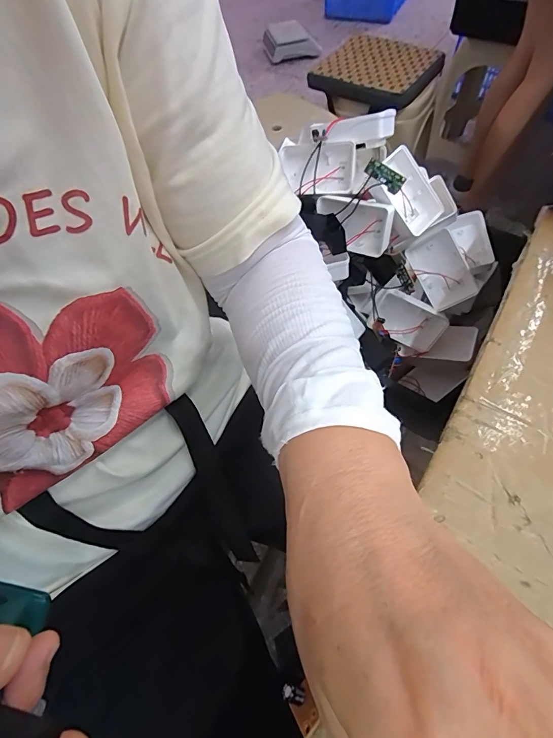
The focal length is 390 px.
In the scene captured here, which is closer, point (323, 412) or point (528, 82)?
point (323, 412)

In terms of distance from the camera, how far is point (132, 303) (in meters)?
0.219

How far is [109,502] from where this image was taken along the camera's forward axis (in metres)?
0.300

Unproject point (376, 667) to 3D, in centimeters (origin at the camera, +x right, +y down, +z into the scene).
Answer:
(2.6, 7.7, 10.1)

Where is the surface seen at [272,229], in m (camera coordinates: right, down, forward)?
(-0.003, -0.085, 0.240)

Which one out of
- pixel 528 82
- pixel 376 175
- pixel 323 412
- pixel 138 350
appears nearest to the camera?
pixel 323 412

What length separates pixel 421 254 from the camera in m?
0.504

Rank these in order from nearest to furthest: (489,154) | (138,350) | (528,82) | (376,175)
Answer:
1. (138,350)
2. (376,175)
3. (528,82)
4. (489,154)

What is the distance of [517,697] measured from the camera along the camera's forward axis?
0.092m

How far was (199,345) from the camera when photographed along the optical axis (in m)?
0.292

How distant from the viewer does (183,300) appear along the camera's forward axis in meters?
0.267

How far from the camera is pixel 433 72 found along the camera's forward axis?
3.756ft

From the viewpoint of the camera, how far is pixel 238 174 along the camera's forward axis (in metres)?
0.221

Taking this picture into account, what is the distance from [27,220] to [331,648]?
20.3 centimetres

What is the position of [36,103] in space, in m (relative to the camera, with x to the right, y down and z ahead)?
(-0.097, -0.108, 0.159)

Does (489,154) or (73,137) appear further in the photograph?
(489,154)

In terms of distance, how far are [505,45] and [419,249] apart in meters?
1.154

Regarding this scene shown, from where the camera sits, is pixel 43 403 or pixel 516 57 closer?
pixel 43 403

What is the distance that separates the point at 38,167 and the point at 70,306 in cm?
6.2

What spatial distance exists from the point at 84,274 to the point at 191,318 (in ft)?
0.305

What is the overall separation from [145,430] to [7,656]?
0.184m

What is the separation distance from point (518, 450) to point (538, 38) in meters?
1.282

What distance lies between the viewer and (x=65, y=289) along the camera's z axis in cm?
19.2
